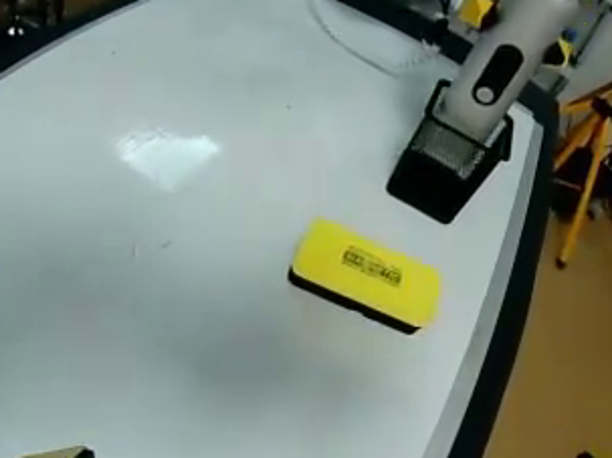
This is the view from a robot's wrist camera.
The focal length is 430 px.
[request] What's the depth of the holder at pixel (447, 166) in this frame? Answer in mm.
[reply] ~349 mm
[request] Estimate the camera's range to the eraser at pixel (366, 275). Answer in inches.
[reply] ~12.1 in
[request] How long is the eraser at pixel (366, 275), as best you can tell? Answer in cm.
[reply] ~11.3 cm
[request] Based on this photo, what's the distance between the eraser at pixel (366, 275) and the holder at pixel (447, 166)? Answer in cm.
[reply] ~12.6 cm
